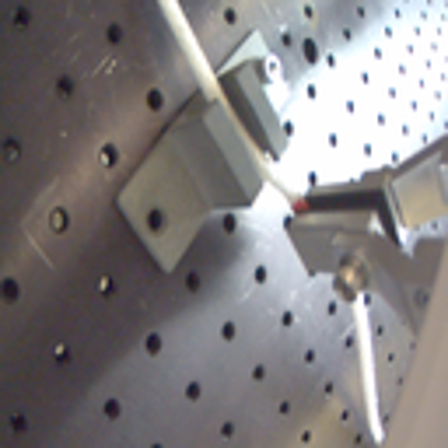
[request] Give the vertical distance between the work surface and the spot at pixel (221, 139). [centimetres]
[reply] The spot at pixel (221, 139) is 2.9cm above the work surface.
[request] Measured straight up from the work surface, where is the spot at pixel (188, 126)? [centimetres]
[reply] Measured up from the work surface, the spot at pixel (188, 126) is at 1.8cm.
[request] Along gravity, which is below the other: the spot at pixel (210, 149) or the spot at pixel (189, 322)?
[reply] The one that's lower is the spot at pixel (189, 322).
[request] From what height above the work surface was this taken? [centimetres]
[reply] The lens's height over the work surface is 12.6cm.
